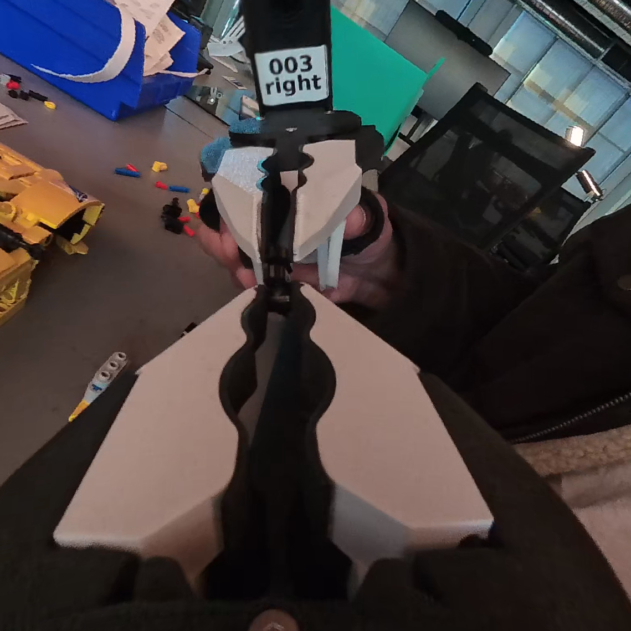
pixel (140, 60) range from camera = 435 mm
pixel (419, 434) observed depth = 82 mm
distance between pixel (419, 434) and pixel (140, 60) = 485 mm
